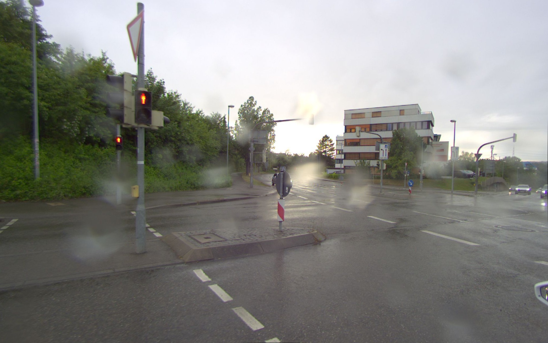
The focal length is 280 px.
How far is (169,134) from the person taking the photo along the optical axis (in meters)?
23.2

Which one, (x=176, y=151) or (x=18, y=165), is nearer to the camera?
(x=18, y=165)

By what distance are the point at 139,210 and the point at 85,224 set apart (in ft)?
36.5

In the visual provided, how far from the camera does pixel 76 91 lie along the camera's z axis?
15.4 metres

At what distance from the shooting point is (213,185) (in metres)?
22.1

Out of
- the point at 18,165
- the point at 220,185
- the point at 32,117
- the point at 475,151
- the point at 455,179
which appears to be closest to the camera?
the point at 18,165

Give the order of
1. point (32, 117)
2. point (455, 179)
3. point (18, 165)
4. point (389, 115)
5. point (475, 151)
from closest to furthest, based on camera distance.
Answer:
point (18, 165) < point (32, 117) < point (475, 151) < point (455, 179) < point (389, 115)

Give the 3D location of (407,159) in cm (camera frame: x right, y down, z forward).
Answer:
(2407, -252, 5166)

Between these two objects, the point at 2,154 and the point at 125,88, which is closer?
the point at 125,88

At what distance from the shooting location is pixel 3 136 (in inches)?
524

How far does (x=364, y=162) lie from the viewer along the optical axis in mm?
60272

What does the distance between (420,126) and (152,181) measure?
5885 centimetres

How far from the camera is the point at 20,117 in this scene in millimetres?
14220

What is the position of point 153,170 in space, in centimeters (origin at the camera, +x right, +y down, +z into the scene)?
(-856, -19, 1962)

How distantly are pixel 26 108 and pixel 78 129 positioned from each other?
3.33 meters

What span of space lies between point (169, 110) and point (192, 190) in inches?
359

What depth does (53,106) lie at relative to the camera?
49.0ft

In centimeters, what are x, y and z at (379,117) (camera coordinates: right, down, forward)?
(2380, -1236, 6453)

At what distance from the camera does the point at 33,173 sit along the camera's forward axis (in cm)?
1220

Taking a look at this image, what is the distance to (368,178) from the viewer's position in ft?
182

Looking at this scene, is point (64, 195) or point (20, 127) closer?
point (64, 195)

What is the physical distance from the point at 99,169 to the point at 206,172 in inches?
317

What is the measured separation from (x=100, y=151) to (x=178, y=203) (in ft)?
25.5
